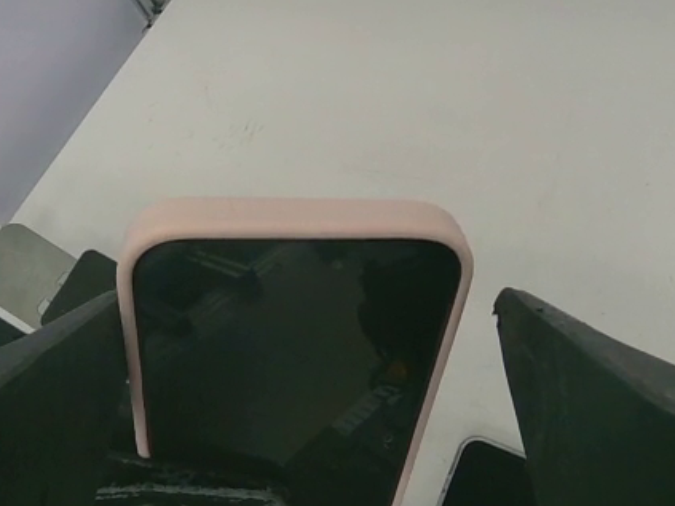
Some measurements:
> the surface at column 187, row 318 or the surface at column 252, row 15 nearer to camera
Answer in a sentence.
That's the surface at column 187, row 318.
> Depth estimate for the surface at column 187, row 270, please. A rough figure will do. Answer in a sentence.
The surface at column 187, row 270 sits about 13 cm away.
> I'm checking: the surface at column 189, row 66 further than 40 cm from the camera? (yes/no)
Yes
